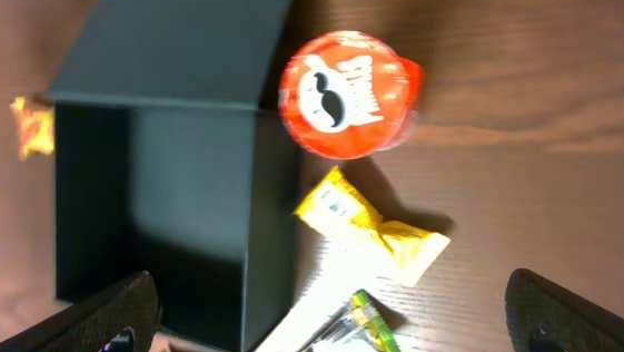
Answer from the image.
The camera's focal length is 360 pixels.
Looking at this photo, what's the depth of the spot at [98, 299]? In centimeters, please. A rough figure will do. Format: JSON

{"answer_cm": 8}

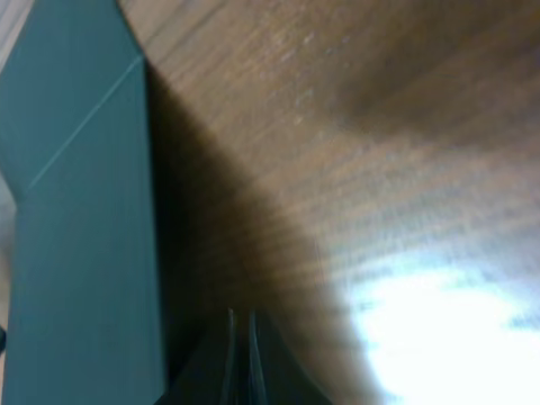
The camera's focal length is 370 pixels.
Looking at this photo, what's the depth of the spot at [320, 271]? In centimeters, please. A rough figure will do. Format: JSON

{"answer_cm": 15}

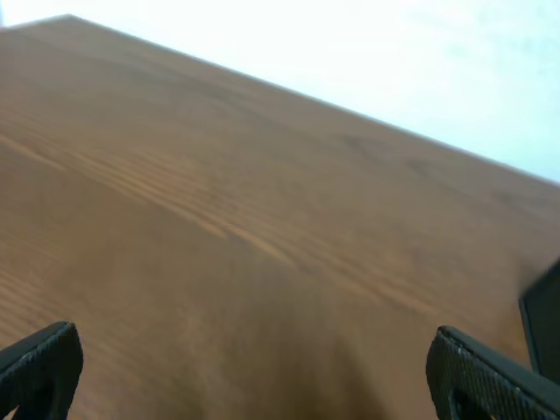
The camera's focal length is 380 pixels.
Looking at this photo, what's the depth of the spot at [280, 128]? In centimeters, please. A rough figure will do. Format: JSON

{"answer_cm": 49}

